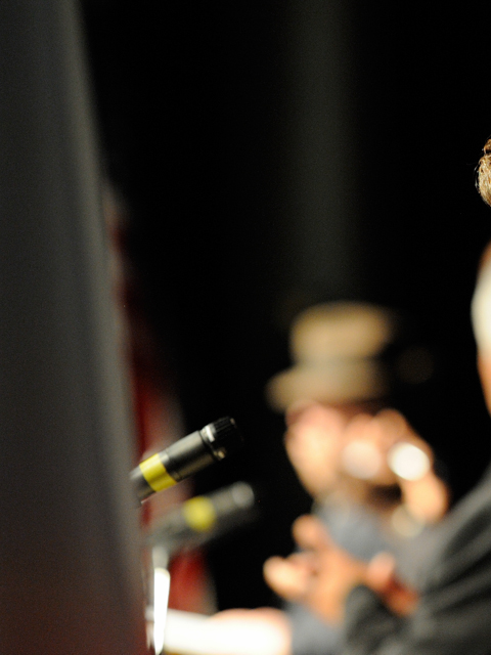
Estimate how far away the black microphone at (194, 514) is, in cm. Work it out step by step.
Edge pixels: (147, 544), (254, 492)
True size parallel to the image plane ≈ 10.8 cm
Size in pixels = √((254 − 147)² + (544 − 492)²) = 119 px
Focal length ≈ 4040 px
Distance from the camera = focal length × true size / size in pixels = 4040 × 10.8 / 119 = 366.7 cm
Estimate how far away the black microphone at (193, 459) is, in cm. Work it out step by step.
Edge pixels: (133, 485), (239, 429)
True size parallel to the image plane ≈ 9.7 cm
Size in pixels = √((239 − 133)² + (485 − 429)²) = 120 px
Distance from the camera = focal length × true size / size in pixels = 4040 × 9.7 / 120 = 326.6 cm
